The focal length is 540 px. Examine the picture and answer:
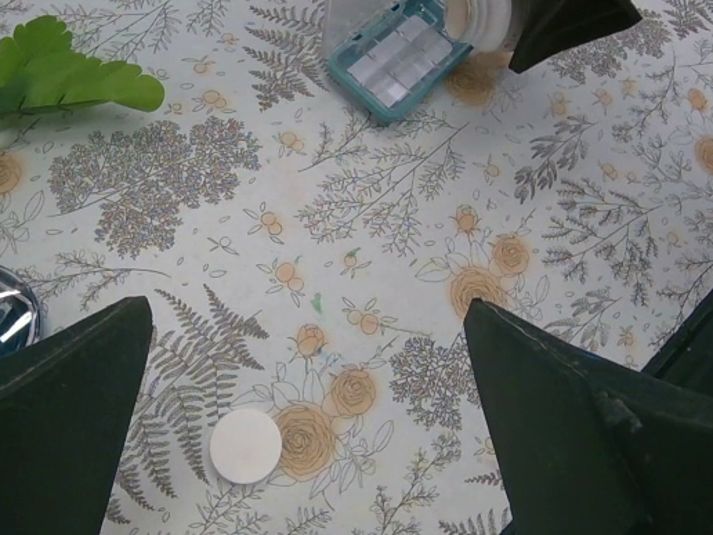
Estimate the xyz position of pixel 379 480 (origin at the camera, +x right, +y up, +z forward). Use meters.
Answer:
(0.012, -0.120, 0.312)

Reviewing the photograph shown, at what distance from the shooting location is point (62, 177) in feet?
1.029

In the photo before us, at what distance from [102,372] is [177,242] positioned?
0.714 ft

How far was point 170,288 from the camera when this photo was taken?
1.024 ft

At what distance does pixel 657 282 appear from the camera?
0.406m

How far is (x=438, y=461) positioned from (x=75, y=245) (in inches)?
9.74

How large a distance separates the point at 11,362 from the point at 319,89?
0.325 m

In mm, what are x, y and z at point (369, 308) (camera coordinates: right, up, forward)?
(8, -26, 342)

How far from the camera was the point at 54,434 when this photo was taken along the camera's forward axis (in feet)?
0.305

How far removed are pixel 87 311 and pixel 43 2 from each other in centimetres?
22.1

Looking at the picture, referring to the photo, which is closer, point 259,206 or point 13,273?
point 13,273

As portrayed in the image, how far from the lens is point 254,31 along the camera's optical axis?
0.382 metres

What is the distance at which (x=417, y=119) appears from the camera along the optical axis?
1.296 ft

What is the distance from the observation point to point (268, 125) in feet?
1.187

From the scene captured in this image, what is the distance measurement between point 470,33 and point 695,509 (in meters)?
0.340

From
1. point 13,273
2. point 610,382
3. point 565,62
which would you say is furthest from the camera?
point 565,62

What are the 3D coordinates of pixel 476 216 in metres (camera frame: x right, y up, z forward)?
(0.082, 0.036, 0.383)

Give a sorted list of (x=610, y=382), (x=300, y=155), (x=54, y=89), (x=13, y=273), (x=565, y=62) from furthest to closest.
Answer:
(x=565, y=62) → (x=300, y=155) → (x=54, y=89) → (x=13, y=273) → (x=610, y=382)

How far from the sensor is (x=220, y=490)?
0.288 metres

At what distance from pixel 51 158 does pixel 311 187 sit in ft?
0.534

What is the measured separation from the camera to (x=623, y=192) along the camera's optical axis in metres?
0.424

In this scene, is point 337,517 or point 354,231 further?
point 354,231

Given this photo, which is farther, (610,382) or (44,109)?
(44,109)
